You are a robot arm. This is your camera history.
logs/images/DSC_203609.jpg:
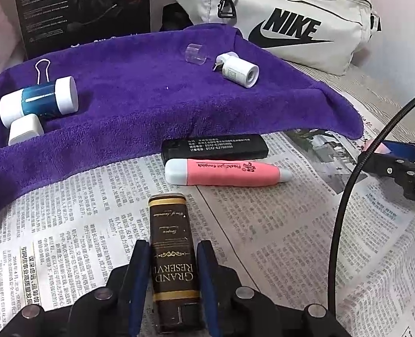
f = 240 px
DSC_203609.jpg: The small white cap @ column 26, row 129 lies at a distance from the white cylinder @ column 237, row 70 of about 8.3 inches.
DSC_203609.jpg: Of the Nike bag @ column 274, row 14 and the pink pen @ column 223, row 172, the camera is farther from the Nike bag.
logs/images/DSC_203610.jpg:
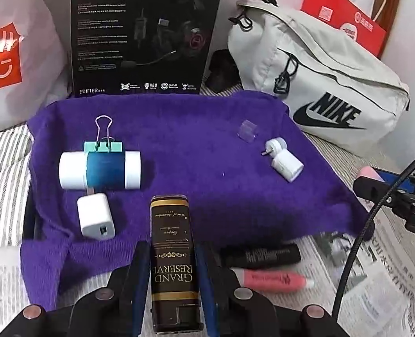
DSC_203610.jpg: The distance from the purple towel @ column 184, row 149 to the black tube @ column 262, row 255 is 5.9 inches.
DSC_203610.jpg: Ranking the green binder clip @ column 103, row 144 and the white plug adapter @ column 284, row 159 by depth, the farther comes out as the white plug adapter.
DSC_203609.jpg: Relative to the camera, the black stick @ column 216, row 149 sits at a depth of 6.7 inches.
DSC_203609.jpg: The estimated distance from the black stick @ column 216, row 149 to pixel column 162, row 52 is 8.3 inches.
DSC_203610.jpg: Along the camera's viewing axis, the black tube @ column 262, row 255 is 7.8 inches out.
